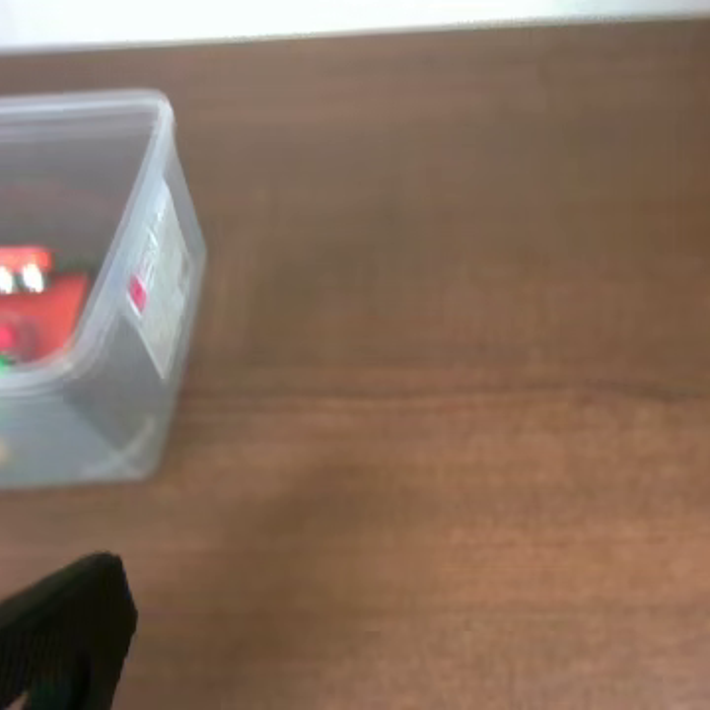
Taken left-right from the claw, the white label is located 5.3 in to the left.
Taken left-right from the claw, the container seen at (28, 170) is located 9.0 in to the left.
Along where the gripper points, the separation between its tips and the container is 11.5 in.
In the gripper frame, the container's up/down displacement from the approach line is 0.7 in up.
